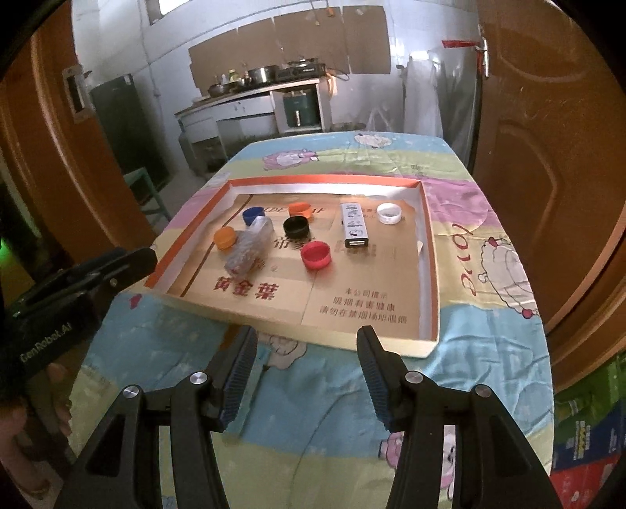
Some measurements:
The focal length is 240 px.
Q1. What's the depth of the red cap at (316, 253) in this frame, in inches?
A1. 9.8 inches.

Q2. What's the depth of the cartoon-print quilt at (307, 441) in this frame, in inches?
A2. 5.6 inches.

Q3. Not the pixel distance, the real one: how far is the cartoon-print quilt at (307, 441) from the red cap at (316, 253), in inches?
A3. 6.9 inches.

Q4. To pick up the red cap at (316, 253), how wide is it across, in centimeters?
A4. 3.0 centimeters.

